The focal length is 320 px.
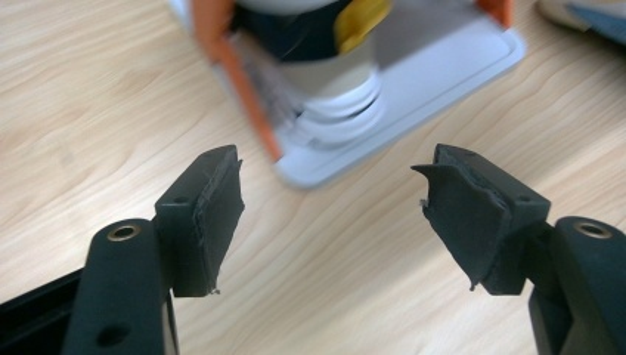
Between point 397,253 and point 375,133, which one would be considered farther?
point 375,133

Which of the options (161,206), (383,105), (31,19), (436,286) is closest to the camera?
(161,206)

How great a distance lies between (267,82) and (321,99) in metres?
0.06

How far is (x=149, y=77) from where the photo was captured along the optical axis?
0.28m

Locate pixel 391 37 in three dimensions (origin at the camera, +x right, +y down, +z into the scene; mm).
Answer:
(71, -126, 287)

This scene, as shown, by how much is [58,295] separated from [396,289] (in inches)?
7.49

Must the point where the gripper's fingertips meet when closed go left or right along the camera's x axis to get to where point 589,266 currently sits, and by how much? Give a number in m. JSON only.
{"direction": "right", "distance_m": 0.047}

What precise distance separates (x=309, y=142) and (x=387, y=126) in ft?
0.21

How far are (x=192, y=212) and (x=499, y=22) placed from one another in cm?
32.4

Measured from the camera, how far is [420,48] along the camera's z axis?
11.09 inches

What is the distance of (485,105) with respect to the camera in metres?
0.27

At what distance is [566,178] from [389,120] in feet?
0.46

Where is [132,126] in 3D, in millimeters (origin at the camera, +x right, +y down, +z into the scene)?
(-150, -43, 265)

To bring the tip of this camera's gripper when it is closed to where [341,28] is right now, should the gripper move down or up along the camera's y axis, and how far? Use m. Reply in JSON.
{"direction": "up", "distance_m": 0.077}

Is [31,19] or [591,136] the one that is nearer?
[591,136]

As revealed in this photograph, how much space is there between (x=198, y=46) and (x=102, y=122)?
0.350 ft

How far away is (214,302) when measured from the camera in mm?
212

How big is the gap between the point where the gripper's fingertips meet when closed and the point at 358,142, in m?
0.14

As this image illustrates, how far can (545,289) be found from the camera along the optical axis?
69 millimetres

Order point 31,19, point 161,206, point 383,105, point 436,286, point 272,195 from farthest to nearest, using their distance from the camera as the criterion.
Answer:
1. point 31,19
2. point 383,105
3. point 272,195
4. point 436,286
5. point 161,206

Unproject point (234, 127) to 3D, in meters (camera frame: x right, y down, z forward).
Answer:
(-0.065, -0.041, 0.263)

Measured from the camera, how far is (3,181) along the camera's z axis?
24.8cm

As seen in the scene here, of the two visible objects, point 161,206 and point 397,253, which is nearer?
point 161,206

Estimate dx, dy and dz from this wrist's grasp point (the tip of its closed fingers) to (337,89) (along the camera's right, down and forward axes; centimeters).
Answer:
(1.1, -5.3, 10.2)

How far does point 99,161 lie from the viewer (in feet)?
0.83

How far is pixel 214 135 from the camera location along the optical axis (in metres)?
0.26

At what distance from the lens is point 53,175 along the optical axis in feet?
0.82
